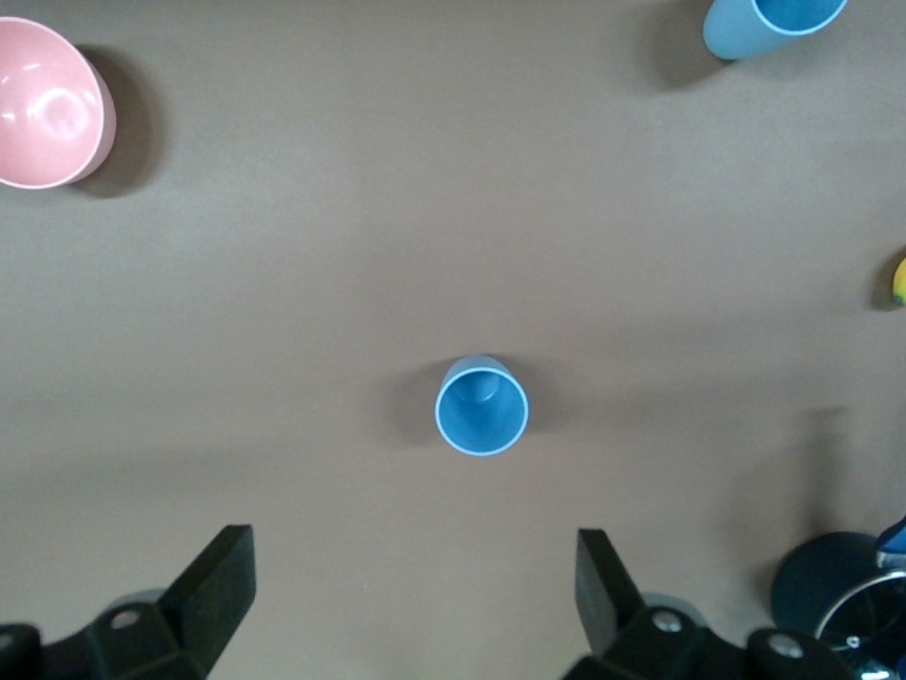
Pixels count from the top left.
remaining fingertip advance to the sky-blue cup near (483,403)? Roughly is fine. That'd be 0.39 m.
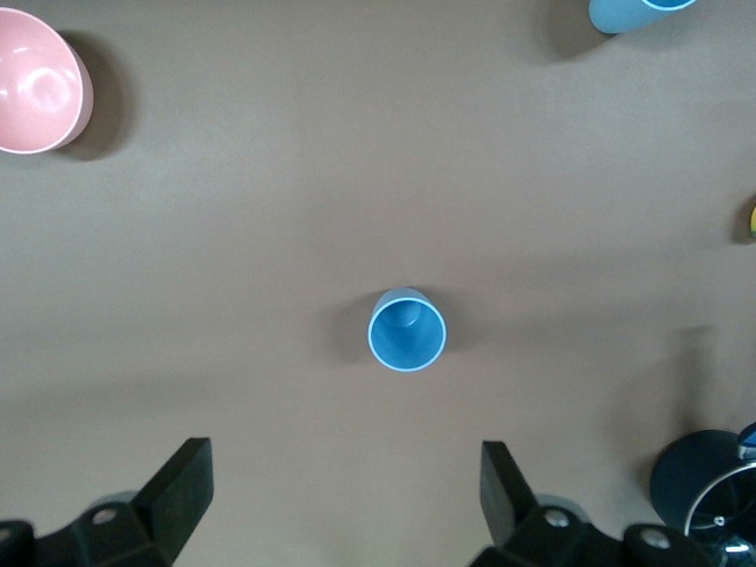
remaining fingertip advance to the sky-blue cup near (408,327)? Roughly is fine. That'd be 0.39 m.
